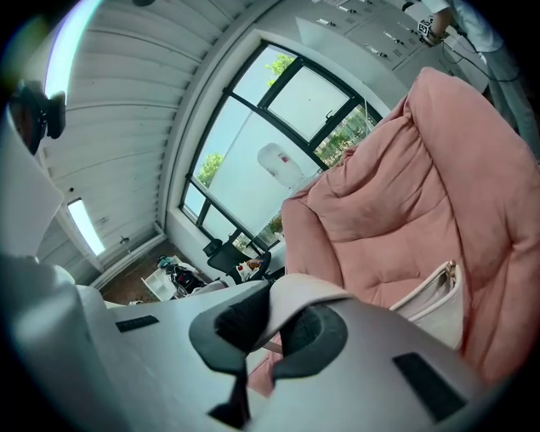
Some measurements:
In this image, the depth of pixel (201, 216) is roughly 253 cm.
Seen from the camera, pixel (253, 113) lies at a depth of 150 cm.
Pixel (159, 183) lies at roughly 205 cm from the camera.
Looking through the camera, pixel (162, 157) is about 176 cm away.
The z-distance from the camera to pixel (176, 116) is 139 cm.
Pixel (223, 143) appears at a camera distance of 182 cm.
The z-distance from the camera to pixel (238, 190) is 206 cm.
